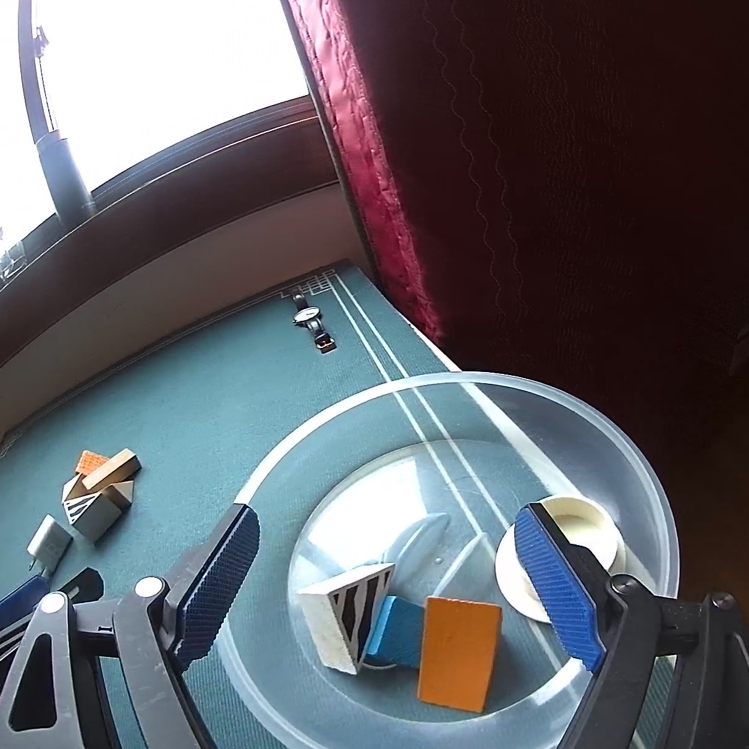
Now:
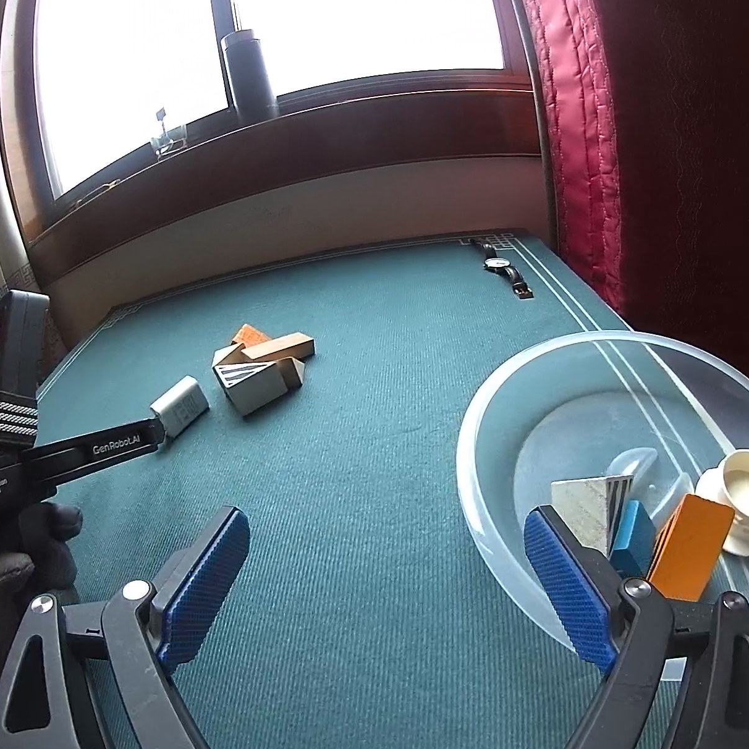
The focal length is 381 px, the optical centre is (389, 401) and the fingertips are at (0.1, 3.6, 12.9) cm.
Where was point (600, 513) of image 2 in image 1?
[334, 625]
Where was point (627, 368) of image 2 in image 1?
[427, 413]
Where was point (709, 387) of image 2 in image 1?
[524, 413]
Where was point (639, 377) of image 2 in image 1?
[441, 421]
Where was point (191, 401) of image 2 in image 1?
[55, 537]
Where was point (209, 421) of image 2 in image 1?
[74, 551]
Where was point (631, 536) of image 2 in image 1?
[381, 640]
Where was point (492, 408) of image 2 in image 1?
[256, 505]
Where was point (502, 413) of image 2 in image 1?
[275, 503]
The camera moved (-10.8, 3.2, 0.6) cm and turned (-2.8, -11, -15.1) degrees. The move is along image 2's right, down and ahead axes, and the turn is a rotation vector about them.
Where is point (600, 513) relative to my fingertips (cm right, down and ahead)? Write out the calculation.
Same point in image 1: (334, 625)
Lens distortion: too large to triangulate
Estimated depth ≈ 14.0 cm
Right of the camera ≈ 9.0 cm
Down from the camera ≈ 4.8 cm
From the fingertips = (right, down, depth) − fingertips = (9.0, 4.8, 14.0) − (0.1, 3.6, 12.9) = (8.9, 1.2, 1.1) cm
If I closed now, would that point be between the fingertips? no
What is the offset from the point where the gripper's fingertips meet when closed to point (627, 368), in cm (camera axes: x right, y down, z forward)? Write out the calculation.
Same point in image 1: (427, 413)
Lens distortion: too large to triangulate
Estimated depth ≈ 23.8 cm
Right of the camera ≈ 17.3 cm
Down from the camera ≈ -2.4 cm
From the fingertips = (right, down, depth) − fingertips = (17.3, -2.4, 23.8) − (0.1, 3.6, 12.9) = (17.2, -6.0, 10.9) cm
If I closed now, would that point be between the fingertips? no
